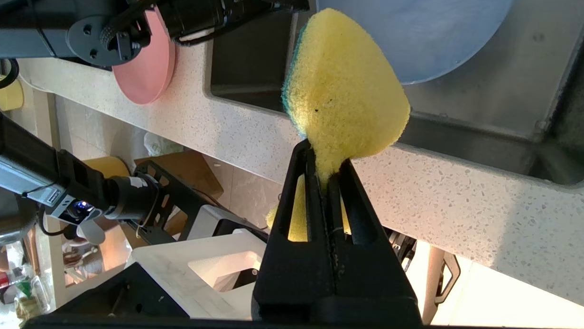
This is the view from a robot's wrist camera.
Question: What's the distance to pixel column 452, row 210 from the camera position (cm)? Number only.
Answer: 32.9

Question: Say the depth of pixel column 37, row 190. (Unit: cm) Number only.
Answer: 45.6

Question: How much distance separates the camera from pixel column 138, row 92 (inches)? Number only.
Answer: 23.3

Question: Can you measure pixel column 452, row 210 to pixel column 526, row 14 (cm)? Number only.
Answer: 31.6

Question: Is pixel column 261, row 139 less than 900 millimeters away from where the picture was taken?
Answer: Yes.

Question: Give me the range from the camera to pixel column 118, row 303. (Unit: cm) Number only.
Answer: 30.0

